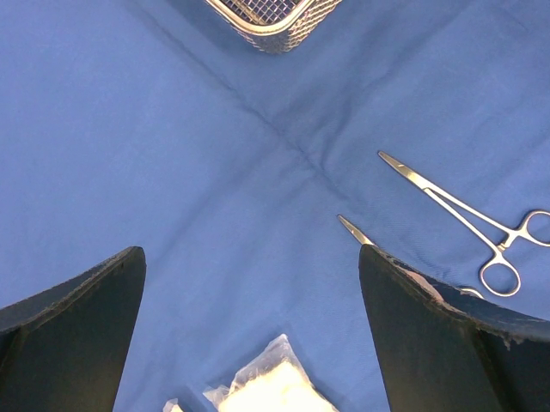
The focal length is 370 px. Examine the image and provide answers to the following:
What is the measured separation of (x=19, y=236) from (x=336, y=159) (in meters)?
0.309

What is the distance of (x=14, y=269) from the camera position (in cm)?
35.0

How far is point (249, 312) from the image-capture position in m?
0.314

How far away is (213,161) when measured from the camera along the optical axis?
31.1 cm

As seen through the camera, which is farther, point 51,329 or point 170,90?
point 170,90

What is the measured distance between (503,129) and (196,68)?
0.241 meters

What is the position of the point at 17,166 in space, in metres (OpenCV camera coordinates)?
(-0.248, -0.038, 0.342)

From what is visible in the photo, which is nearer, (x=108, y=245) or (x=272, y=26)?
(x=272, y=26)

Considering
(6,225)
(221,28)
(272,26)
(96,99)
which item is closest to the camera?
(272,26)

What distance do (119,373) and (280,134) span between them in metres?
0.222

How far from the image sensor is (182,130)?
314 mm

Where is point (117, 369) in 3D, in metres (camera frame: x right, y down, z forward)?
(-0.050, 0.052, 0.114)

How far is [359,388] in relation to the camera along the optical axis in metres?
0.304

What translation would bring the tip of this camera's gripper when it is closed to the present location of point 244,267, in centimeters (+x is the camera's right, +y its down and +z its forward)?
(-1.6, 3.3, 16.4)

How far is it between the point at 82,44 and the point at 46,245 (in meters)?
0.191

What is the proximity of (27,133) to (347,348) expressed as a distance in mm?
349

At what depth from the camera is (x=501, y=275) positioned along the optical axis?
281 millimetres

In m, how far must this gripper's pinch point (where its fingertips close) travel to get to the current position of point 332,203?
0.161

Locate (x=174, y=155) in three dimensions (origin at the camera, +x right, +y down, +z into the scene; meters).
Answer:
(-0.087, -0.043, 0.316)

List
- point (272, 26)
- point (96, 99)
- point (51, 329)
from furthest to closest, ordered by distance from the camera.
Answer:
point (96, 99), point (272, 26), point (51, 329)

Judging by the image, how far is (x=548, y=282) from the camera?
277mm

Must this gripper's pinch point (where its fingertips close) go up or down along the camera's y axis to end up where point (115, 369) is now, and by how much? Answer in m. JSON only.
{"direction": "down", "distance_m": 0.032}

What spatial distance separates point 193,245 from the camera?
12.55 inches

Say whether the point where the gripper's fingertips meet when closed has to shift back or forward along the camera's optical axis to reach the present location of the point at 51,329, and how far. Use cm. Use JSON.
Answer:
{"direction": "back", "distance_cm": 7.2}

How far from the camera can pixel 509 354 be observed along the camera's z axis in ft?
0.208

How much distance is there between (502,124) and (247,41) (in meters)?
0.202
